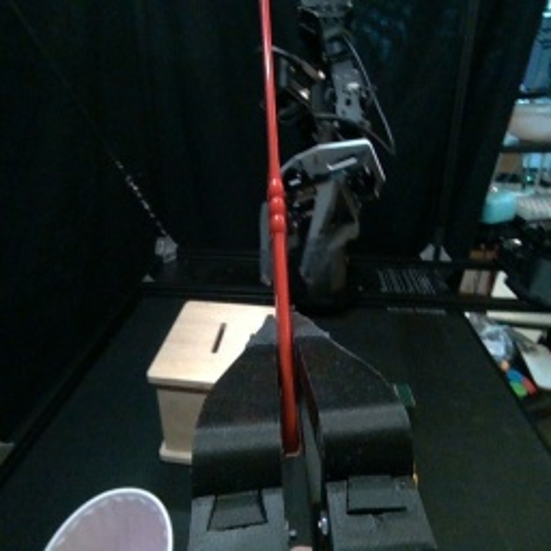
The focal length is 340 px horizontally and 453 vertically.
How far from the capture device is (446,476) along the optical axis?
433 mm

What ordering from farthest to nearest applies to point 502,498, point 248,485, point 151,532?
point 502,498, point 151,532, point 248,485

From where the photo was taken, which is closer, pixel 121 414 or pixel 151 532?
pixel 151 532

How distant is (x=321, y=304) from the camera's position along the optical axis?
712 mm

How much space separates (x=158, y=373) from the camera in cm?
40.2

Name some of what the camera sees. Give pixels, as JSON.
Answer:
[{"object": "knife", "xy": [272, 173]}]

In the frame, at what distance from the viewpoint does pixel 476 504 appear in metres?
0.40

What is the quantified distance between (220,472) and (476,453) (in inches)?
19.95

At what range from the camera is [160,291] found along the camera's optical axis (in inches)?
30.66

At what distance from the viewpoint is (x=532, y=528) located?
38.5 cm

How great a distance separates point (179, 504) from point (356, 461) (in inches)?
15.56

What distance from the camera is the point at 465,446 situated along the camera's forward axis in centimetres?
46.8

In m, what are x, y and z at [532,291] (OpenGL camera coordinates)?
(0.570, -0.023, -0.744)

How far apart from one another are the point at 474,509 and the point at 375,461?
1.415 feet

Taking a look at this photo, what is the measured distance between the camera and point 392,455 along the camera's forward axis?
73 mm

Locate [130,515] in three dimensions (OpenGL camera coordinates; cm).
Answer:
(-12.5, -15.3, -28.6)

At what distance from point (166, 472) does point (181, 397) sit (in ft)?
0.29

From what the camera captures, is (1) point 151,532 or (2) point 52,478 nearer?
(1) point 151,532
